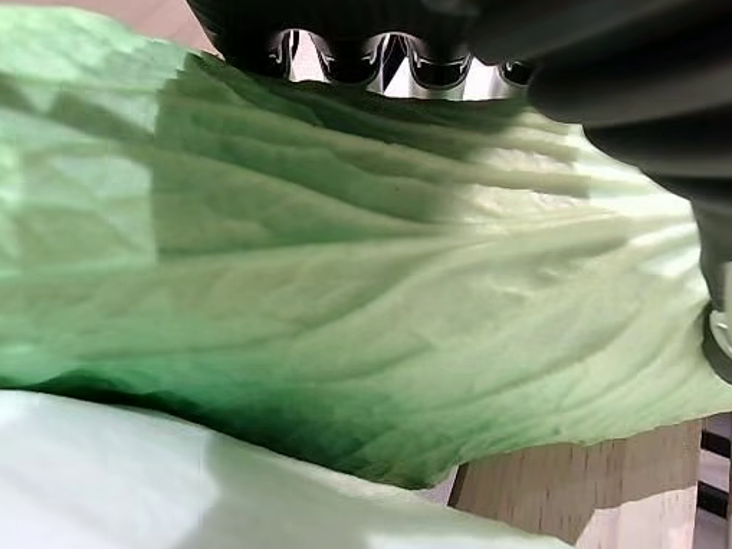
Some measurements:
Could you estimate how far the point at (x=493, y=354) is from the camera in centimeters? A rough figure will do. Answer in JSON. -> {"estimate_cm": 10}
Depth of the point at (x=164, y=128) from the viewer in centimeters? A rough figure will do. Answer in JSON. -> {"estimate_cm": 9}
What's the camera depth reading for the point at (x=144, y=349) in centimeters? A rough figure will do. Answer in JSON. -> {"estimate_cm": 9}
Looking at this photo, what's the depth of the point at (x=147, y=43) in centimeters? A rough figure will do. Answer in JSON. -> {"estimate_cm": 11}
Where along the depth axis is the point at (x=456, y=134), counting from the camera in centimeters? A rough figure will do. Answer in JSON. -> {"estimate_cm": 10}
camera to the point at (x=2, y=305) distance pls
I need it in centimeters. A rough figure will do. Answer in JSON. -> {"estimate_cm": 9}
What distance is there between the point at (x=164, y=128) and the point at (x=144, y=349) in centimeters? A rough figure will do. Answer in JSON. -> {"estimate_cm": 4}
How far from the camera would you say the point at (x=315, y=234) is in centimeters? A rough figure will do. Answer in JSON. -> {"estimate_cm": 9}
